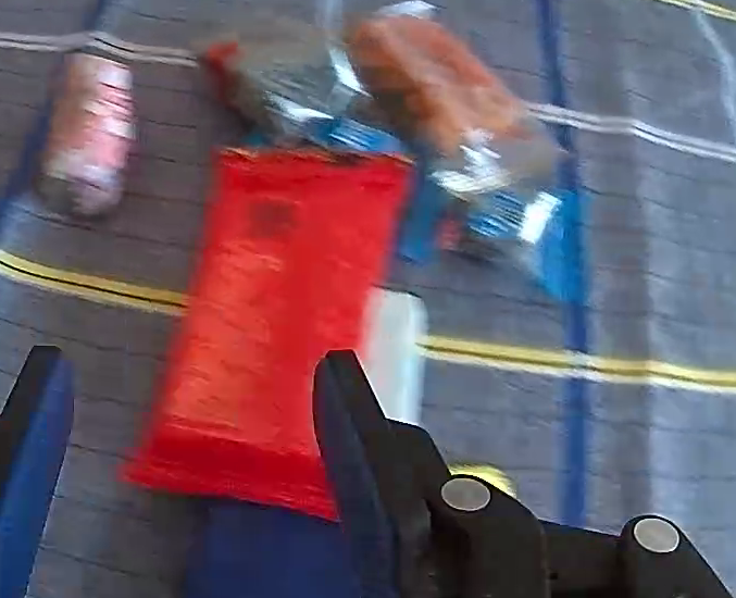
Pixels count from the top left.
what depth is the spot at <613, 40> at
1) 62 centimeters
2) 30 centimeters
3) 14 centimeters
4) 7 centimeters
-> 2) 30 centimeters
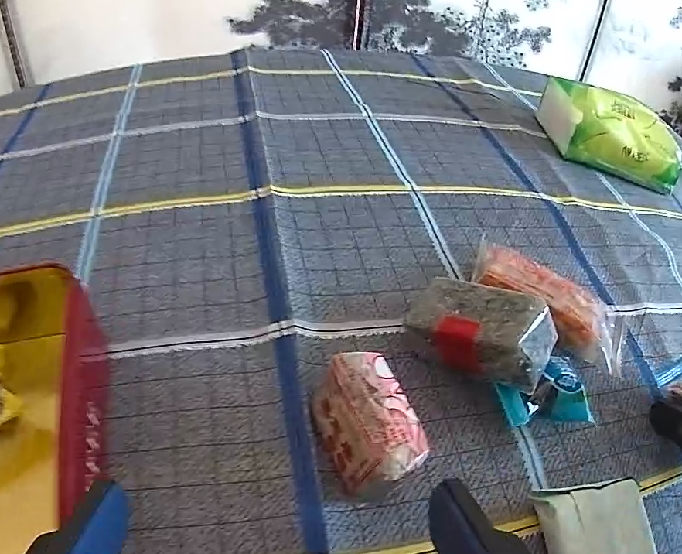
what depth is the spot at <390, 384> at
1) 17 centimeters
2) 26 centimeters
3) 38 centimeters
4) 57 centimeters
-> 1) 17 centimeters
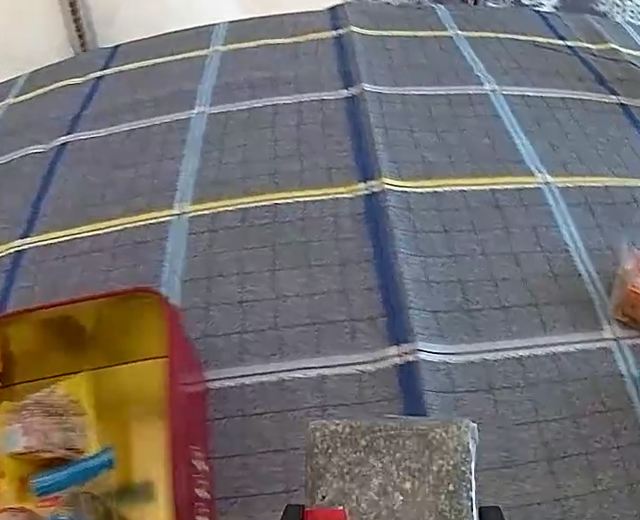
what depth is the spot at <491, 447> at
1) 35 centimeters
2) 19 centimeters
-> 2) 19 centimeters
